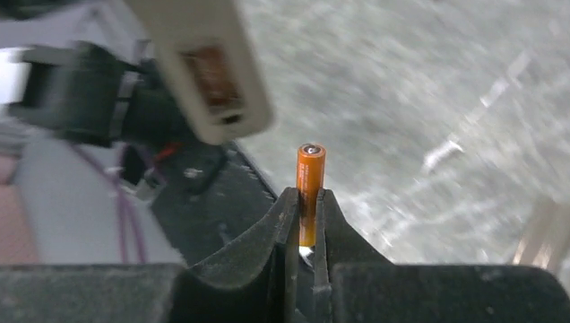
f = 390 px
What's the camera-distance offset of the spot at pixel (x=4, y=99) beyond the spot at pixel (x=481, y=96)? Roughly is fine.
70 millimeters

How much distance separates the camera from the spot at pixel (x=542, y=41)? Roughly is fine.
251 millimeters

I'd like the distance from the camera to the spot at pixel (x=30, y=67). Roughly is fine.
342 millimeters

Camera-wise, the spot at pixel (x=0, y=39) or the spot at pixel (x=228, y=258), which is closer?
The spot at pixel (x=228, y=258)

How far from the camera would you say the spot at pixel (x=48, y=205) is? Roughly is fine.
591 millimeters

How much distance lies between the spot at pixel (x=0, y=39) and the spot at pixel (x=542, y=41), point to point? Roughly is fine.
635 millimeters

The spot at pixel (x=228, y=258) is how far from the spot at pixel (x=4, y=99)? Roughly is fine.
346 millimeters

